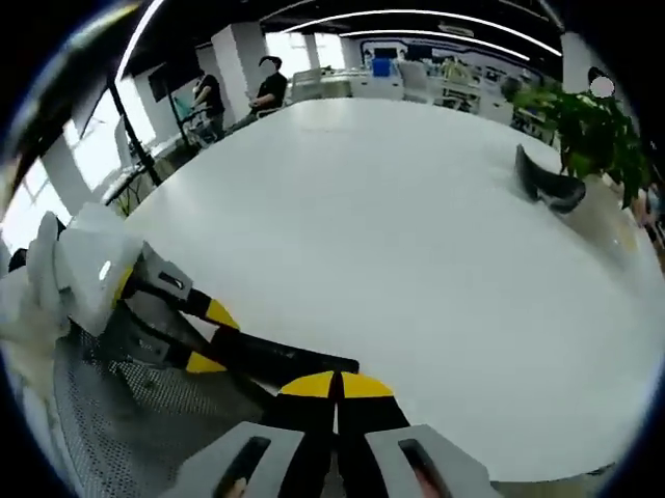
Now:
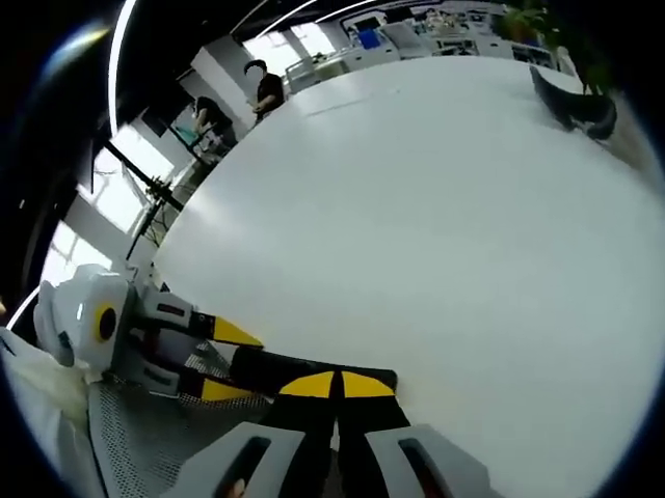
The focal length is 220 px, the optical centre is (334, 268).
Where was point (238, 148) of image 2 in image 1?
[229, 139]
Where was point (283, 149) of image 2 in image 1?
[275, 155]
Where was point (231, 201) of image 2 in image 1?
[216, 189]
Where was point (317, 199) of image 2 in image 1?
[302, 209]
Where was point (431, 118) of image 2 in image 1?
[413, 164]
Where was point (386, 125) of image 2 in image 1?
[373, 159]
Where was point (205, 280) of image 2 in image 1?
[181, 256]
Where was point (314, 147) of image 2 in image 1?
[306, 162]
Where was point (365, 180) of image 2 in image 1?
[346, 203]
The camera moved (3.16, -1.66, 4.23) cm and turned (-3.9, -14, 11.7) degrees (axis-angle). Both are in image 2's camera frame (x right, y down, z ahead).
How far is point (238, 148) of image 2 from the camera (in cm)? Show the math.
In image 1: (229, 139)
Lens distortion: too large to triangulate
Depth ~ 71.4 cm
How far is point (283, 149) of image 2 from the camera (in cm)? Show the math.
In image 1: (275, 155)
Lens distortion: too large to triangulate
Depth ~ 42.6 cm
